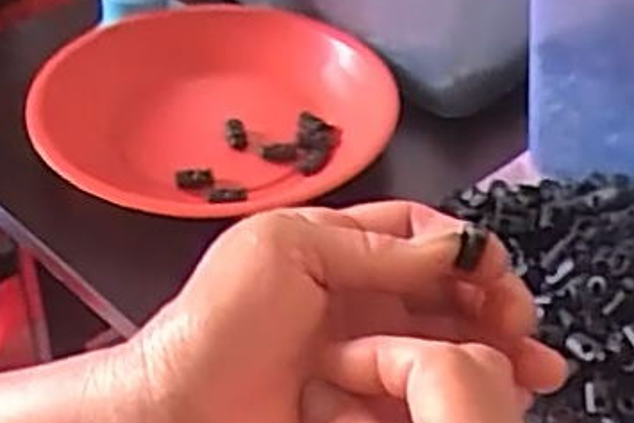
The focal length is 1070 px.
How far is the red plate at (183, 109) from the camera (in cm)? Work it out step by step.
Edges: (24, 111), (399, 111)
True span ≈ 20.8 cm
Span in pixels = 399 − 24 = 375 px
Depth = focal length × true span ÷ span in pixels = 1070 × 20.8 ÷ 375 = 59.3 cm
